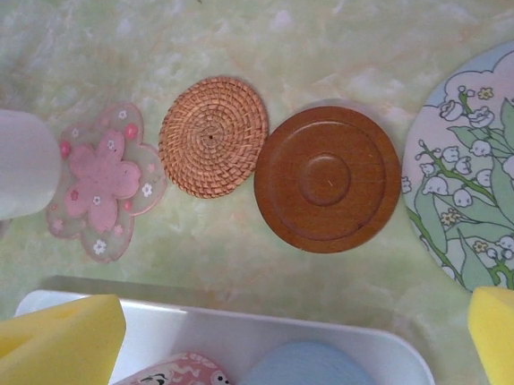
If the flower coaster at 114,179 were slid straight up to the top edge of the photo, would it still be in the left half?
yes
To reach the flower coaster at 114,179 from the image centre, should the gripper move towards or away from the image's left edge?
towards
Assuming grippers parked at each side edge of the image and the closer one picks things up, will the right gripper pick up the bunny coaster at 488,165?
yes
